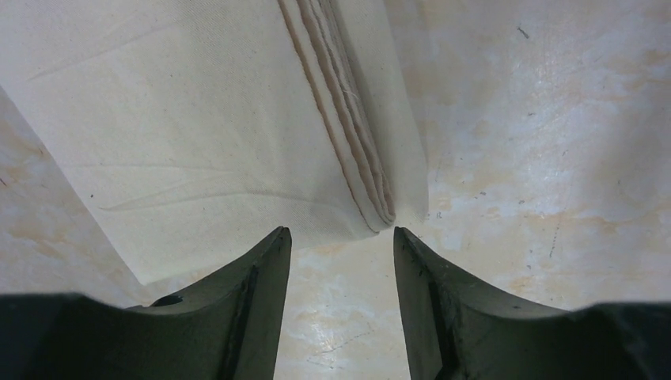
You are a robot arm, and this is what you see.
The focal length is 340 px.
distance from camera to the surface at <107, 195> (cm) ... 24.0
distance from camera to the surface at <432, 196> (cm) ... 20.4
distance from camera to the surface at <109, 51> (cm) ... 18.5
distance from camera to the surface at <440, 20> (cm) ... 16.2
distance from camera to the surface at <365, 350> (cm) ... 27.4
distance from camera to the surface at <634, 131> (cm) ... 16.8
